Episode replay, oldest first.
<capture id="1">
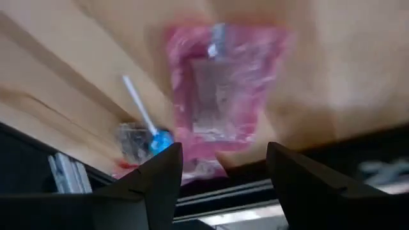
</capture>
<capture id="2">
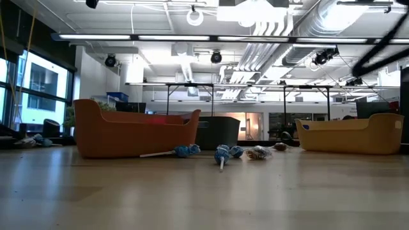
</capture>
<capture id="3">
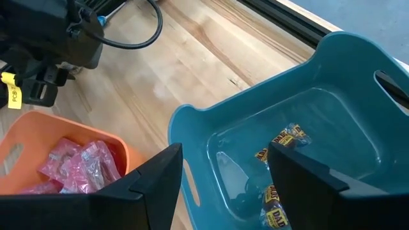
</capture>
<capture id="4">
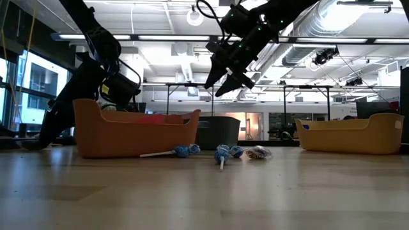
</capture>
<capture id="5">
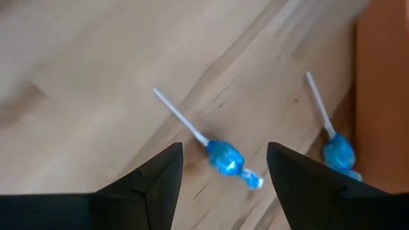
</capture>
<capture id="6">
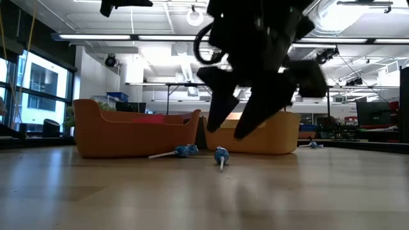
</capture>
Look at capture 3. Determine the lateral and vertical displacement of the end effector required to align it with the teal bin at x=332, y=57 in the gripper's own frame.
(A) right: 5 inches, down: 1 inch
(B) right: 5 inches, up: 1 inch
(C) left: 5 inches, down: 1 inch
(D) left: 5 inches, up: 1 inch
(B) right: 5 inches, up: 1 inch
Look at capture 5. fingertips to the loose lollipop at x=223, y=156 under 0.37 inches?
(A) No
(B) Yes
(A) No
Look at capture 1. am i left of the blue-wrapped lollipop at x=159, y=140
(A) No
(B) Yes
(A) No
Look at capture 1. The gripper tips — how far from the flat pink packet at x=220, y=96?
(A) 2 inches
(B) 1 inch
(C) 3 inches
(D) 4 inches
(A) 2 inches
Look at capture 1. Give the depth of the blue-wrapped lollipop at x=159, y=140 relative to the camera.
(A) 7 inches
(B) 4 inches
(A) 7 inches
